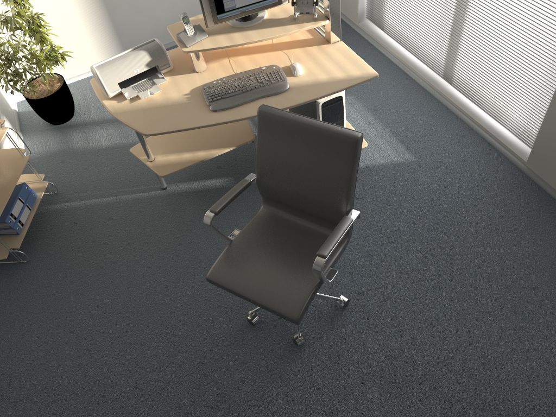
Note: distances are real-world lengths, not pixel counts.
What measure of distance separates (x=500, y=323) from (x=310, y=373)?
1.00 metres

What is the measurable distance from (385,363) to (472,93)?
1.99m

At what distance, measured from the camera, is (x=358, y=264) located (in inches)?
109

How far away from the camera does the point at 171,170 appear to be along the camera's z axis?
3028 millimetres

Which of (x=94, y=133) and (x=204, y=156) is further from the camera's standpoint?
(x=94, y=133)

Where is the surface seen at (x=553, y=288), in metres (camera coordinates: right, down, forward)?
(1.45, 0.42, 2.53)

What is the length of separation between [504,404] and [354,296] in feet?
2.83

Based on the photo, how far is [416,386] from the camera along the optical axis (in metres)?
2.30

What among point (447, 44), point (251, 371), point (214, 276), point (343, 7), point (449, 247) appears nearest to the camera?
point (214, 276)

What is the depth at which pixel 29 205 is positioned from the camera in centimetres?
313

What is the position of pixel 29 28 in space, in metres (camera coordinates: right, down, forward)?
(-1.80, -1.30, 3.48)

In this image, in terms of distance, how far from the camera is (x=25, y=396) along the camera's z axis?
2.50 m

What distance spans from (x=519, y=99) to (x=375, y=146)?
924mm

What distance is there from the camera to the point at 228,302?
8.89 ft

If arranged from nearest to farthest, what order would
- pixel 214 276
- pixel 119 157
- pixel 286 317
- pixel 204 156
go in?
pixel 286 317
pixel 214 276
pixel 204 156
pixel 119 157

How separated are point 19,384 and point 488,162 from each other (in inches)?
120

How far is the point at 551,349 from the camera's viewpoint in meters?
2.34

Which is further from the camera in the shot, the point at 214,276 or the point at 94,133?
the point at 94,133

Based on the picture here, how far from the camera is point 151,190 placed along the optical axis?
3.33 m

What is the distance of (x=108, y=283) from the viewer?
2886mm

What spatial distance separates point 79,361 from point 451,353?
1.94 m

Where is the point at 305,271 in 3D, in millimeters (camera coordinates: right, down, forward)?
(125, 280, 2150)

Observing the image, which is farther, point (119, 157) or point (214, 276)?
point (119, 157)
